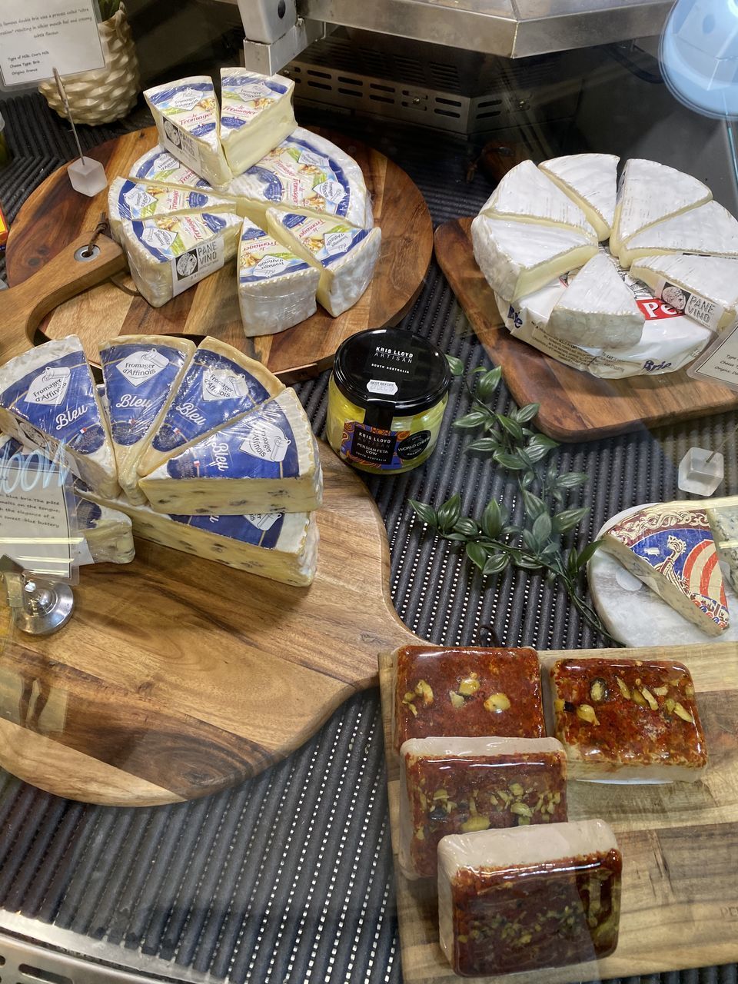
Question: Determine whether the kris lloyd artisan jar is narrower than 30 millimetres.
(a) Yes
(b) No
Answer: b

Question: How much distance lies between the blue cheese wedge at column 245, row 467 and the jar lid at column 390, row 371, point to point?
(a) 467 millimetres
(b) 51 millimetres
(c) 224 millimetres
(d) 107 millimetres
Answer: d

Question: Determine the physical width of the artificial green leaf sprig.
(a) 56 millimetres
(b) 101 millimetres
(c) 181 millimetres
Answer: b

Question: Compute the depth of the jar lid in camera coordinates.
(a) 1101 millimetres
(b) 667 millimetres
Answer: b

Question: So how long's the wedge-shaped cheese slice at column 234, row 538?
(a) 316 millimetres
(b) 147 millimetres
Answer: b

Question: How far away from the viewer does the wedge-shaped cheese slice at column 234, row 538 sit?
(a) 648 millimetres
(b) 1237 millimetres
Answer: a

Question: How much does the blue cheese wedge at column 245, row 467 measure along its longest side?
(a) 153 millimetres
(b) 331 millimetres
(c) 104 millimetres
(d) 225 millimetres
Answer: c

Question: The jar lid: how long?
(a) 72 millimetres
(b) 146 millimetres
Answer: a

